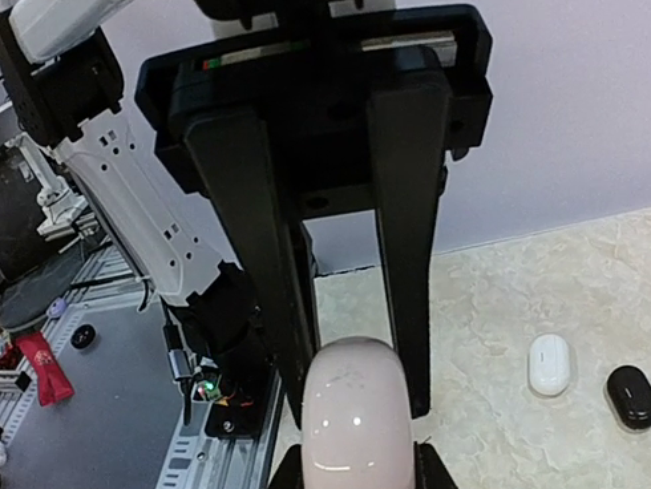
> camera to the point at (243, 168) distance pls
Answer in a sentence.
The point at (243, 168) sits about 10.3 centimetres away.
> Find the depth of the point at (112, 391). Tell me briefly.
Roughly 58.5 centimetres from the viewpoint.
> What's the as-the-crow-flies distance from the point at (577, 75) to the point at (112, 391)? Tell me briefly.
About 75.8 centimetres, straight-line.
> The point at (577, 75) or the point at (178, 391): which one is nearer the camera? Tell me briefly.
Closer: the point at (577, 75)
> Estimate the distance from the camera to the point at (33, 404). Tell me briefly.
61.2 centimetres, roughly.
